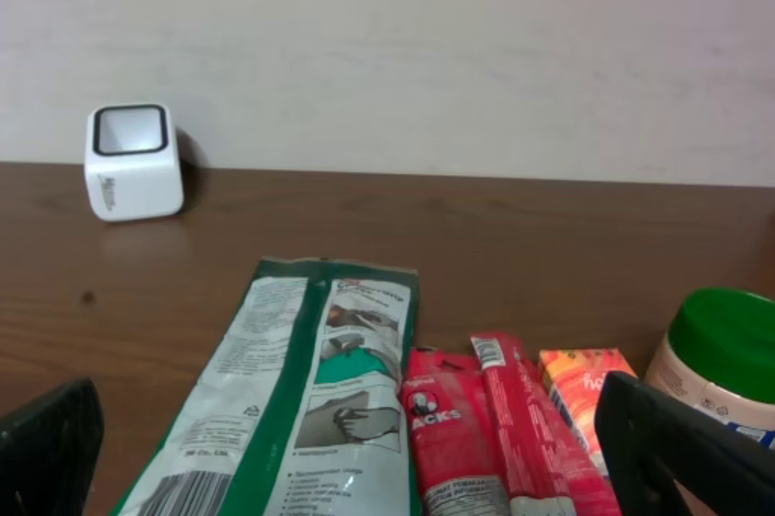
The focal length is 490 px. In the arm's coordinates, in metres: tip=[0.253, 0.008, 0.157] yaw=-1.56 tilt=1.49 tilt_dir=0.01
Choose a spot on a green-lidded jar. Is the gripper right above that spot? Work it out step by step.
Green-lidded jar: at (742, 362)
Spot straight below the gripper: below the picture
Error right in the picture ≈ 0.196 m
Error up in the picture ≈ 0.115 m
Picture right, in the arm's axes = (cos(yaw), sin(yaw)) = (cos(-1.56), sin(-1.56)) = (0.011, -1.000)
Picture up, in the arm's axes = (-sin(yaw), cos(yaw)) = (1.000, 0.011)
Move = error right * picture right + error up * picture up = 0.196 * (0.011, -1.000) + 0.115 * (1.000, 0.011) = (0.117, -0.195) m
Goal = tip + move = (0.253, 0.008) + (0.117, -0.195) = (0.370, -0.187) m
Distance to move = sqrt(0.117^2 + (-0.195)^2) = 0.227 m
Lined up (within 0.02 m)? 0.227 >= 0.02, so no
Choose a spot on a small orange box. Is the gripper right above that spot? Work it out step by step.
Small orange box: at (574, 369)
Spot straight below the gripper: below the picture
Error right in the picture ≈ 0.143 m
Error up in the picture ≈ 0.158 m
Picture right, in the arm's axes = (cos(yaw), sin(yaw)) = (cos(-1.56), sin(-1.56)) = (0.011, -1.000)
Picture up, in the arm's axes = (-sin(yaw), cos(yaw)) = (1.000, 0.011)
Move = error right * picture right + error up * picture up = 0.143 * (0.011, -1.000) + 0.158 * (1.000, 0.011) = (0.160, -0.141) m
Goal = tip + move = (0.253, 0.008) + (0.160, -0.141) = (0.413, -0.133) m
Distance to move = sqrt(0.160^2 + (-0.141)^2) = 0.213 m
Lined up (within 0.02 m)? 0.213 >= 0.02, so no
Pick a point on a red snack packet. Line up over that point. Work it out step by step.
Red snack packet: at (442, 392)
Spot straight below the gripper: below the picture
Error right in the picture ≈ 0.057 m
Error up in the picture ≈ 0.138 m
Picture right, in the arm's axes = (cos(yaw), sin(yaw)) = (cos(-1.56), sin(-1.56)) = (0.011, -1.000)
Picture up, in the arm's axes = (-sin(yaw), cos(yaw)) = (1.000, 0.011)
Move = error right * picture right + error up * picture up = 0.057 * (0.011, -1.000) + 0.138 * (1.000, 0.011) = (0.139, -0.055) m
Goal = tip + move = (0.253, 0.008) + (0.139, -0.055) = (0.392, -0.047) m
Distance to move = sqrt(0.139^2 + (-0.055)^2) = 0.149 m
Lined up before moving (within 0.02 m)? 0.149 >= 0.02, so no
